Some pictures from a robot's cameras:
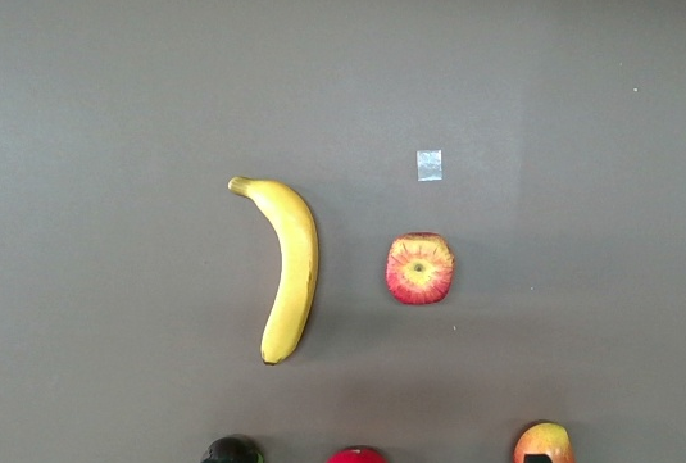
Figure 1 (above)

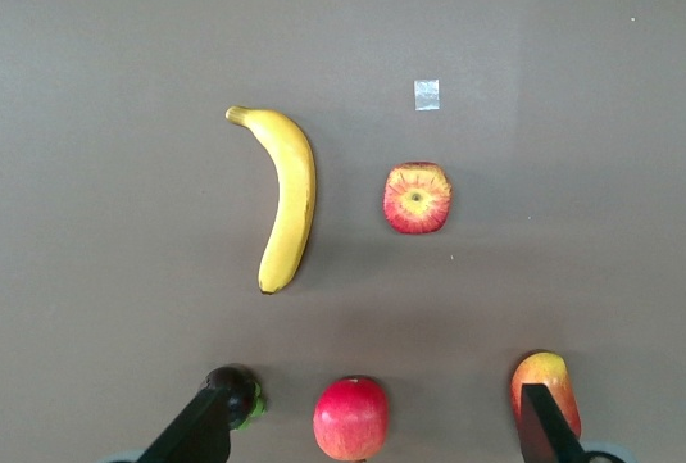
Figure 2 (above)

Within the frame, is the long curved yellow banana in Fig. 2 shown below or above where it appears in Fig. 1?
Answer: above
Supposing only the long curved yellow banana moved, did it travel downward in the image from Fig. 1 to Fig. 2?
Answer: no
